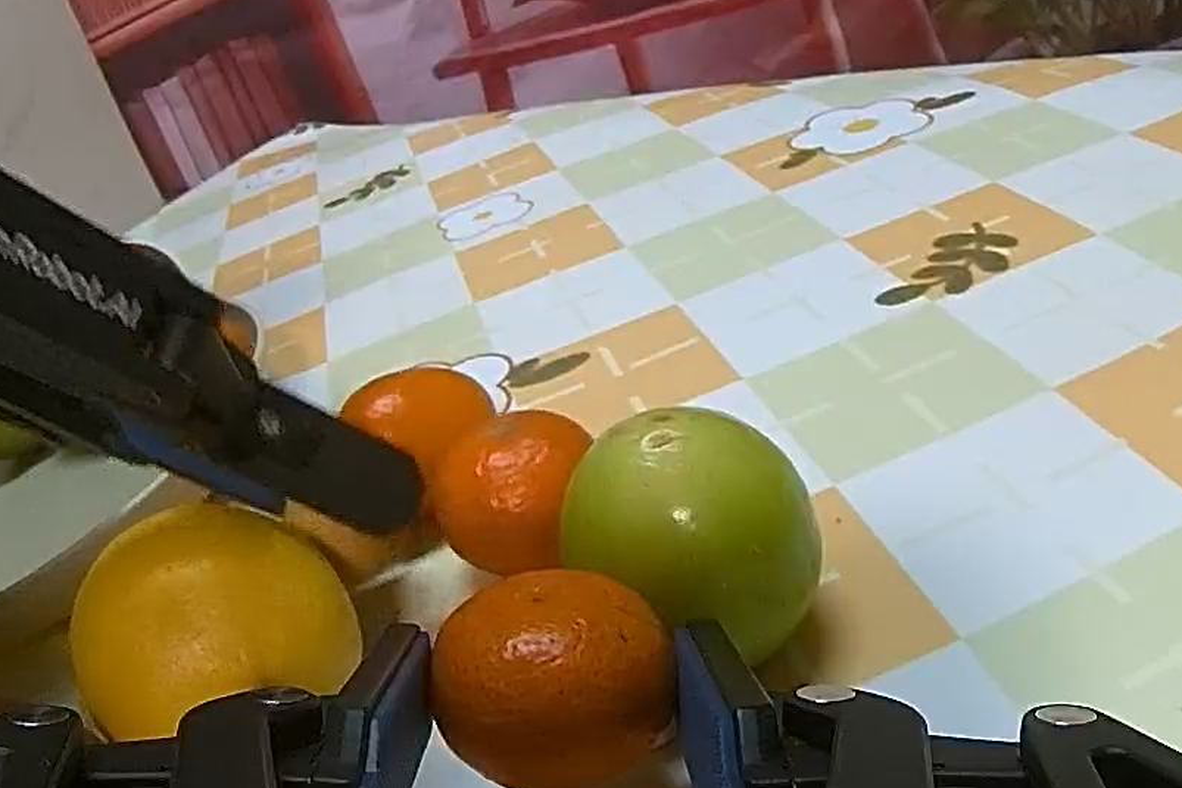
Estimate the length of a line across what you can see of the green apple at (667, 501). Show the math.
Real size: about 4.5 cm
Edge pixels: (586, 454), (815, 587)
Apparent size = sqrt((815 - 586)^2 + (587 - 454)^2) = 265 px
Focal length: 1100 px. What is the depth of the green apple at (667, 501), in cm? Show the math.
Distance from the camera = focal length * real size / apparent size = 1100 * 4.5 / 265 = 18.7 cm
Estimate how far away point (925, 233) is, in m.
0.314
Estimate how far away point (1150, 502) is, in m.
0.188
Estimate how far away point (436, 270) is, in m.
0.416
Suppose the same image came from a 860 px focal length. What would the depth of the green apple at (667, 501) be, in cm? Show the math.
Distance from the camera = focal length * real size / apparent size = 860 * 4.5 / 265 = 14.6 cm
